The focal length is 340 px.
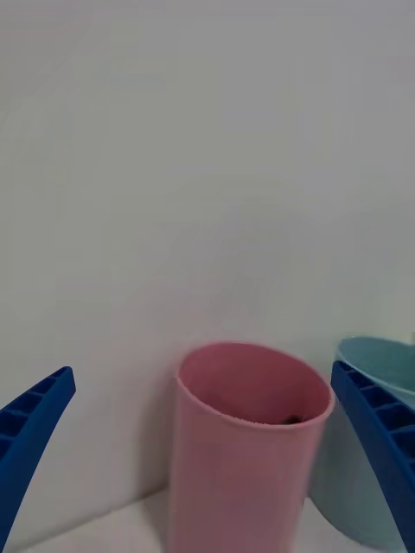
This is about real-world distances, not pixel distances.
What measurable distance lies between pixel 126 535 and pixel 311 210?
1.518ft

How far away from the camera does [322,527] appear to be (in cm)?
43.3

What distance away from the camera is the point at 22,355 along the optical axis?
0.317 meters

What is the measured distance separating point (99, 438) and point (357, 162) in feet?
1.603

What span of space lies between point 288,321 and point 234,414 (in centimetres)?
14.8

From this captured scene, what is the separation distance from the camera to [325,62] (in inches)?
16.13

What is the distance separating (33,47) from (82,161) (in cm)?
9.0

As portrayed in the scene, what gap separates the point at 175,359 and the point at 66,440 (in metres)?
0.144

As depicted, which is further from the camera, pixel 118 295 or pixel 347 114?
pixel 347 114

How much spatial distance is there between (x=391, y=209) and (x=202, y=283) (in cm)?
35.3

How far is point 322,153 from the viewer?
1.448 feet

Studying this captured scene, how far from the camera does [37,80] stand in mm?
271

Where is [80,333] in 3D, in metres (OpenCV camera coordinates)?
(-0.125, 0.055, 0.339)

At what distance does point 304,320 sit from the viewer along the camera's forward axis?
50.4 centimetres

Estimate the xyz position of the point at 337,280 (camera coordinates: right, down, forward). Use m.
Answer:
(0.201, 0.003, 0.520)

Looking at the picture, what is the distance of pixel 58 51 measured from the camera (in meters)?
0.274

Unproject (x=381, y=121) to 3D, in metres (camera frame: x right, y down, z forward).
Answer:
(0.251, -0.224, 0.481)

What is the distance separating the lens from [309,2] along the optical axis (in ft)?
1.241

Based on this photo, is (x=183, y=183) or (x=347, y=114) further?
(x=347, y=114)

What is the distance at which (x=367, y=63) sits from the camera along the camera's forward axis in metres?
0.442

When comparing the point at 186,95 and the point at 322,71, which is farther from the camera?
the point at 322,71
